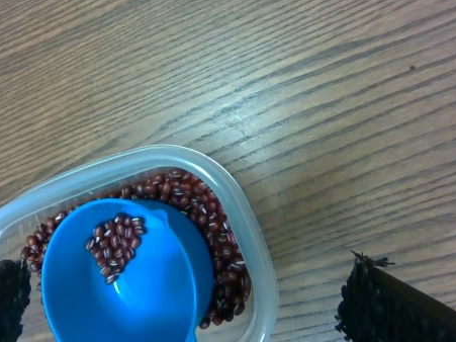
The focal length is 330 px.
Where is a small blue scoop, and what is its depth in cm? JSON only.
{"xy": [158, 296], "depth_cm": 19.6}
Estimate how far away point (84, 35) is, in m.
0.241
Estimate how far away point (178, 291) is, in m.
0.194
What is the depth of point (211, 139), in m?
0.221
